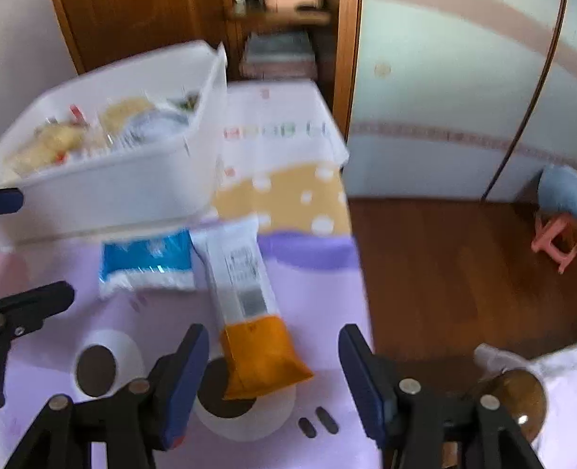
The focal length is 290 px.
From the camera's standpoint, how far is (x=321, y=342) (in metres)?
0.173

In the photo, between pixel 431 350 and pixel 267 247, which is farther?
pixel 431 350

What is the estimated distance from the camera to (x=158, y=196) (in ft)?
0.660

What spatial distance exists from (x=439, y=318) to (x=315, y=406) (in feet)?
2.878

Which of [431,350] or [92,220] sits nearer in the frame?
[92,220]

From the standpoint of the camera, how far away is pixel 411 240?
1.038 m

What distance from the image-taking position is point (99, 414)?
0.192 ft

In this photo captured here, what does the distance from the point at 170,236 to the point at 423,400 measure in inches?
7.63

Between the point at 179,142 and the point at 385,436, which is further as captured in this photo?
the point at 179,142

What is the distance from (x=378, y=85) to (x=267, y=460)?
891 mm

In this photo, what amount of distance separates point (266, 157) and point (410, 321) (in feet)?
2.594

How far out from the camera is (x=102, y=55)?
3.432 feet

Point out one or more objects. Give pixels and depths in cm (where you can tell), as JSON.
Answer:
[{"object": "bin", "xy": [121, 194], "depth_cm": 19.1}, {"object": "blue packet", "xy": [149, 258], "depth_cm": 18.9}, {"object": "long packet", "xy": [244, 289], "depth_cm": 17.5}, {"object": "pink stool", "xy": [555, 237]}]

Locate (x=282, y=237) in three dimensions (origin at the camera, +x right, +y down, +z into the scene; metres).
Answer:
(-0.005, 0.003, 0.221)

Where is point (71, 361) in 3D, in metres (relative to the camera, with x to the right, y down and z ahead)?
(-0.163, 0.093, 0.156)

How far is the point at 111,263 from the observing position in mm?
188

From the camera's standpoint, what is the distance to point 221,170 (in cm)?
27.1

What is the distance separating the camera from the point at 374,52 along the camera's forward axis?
66.2 cm
